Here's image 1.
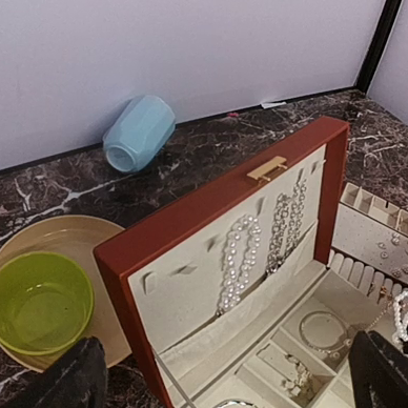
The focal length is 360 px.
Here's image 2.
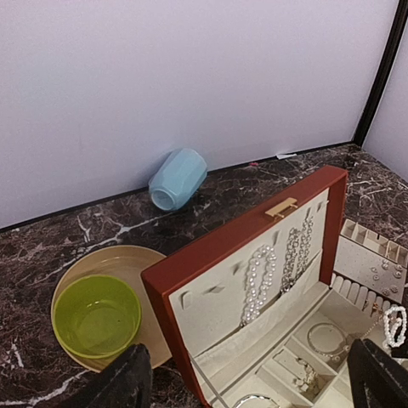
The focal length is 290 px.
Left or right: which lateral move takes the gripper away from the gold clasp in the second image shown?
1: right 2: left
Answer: 2
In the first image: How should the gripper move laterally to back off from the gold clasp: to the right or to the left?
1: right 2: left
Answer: 2
